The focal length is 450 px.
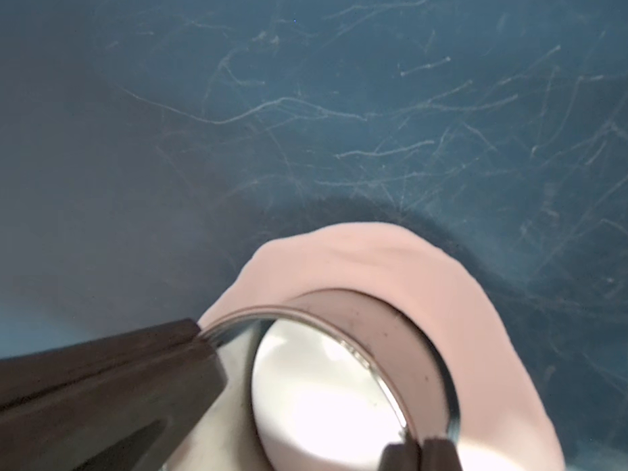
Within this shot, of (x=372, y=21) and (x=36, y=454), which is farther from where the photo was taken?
(x=372, y=21)

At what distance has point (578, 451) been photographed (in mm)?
101

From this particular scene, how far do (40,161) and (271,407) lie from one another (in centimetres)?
12.2

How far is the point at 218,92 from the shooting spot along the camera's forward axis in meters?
0.15

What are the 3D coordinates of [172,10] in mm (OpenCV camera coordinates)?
(-42, -66, 154)

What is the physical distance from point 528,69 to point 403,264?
0.06 metres

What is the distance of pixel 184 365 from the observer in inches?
4.55

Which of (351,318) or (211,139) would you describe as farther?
(211,139)

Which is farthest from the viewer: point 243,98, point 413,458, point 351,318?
point 243,98

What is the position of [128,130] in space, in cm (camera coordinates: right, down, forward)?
(-5.9, -3.3, 16.7)

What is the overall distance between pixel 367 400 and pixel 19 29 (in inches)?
6.98

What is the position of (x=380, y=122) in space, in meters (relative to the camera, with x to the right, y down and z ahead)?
(0.019, -0.029, 0.121)

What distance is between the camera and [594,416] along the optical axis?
3.89 inches

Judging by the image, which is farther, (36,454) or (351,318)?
(351,318)

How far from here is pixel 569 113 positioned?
0.316 ft

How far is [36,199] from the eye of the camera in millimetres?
192

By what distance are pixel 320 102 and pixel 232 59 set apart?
0.03 m

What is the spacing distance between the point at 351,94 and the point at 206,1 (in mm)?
57

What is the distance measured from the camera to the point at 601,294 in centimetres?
9.6

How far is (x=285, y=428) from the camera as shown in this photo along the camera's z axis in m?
0.14

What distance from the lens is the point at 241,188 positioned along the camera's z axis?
145 mm

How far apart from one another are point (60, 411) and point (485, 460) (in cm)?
9.2

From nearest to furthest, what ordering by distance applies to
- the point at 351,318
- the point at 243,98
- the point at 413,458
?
the point at 413,458 → the point at 351,318 → the point at 243,98
